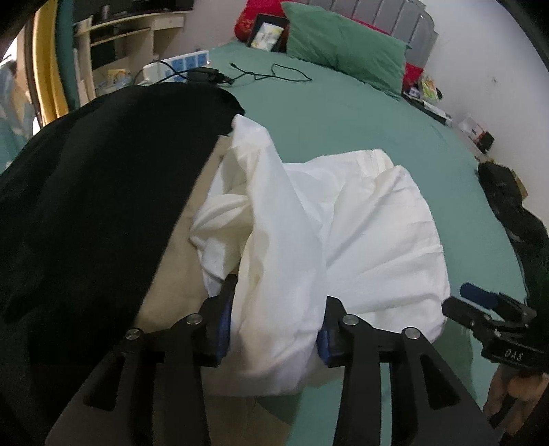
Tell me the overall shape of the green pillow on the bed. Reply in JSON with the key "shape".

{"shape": "rectangular"}

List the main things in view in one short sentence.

A bed with pillows, a white garment, black fabric, a black cable and black gripper fingers are in view.

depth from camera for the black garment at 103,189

Approximately 3.6 in

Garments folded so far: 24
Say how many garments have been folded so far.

24 garments

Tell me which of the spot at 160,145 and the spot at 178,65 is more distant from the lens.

The spot at 178,65

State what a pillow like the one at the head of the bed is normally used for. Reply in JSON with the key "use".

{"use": "supporting the head while resting or sleeping"}

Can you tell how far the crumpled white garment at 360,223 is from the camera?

Approximately 5.9 in

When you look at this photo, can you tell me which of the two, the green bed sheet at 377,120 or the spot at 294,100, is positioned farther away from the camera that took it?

The green bed sheet at 377,120

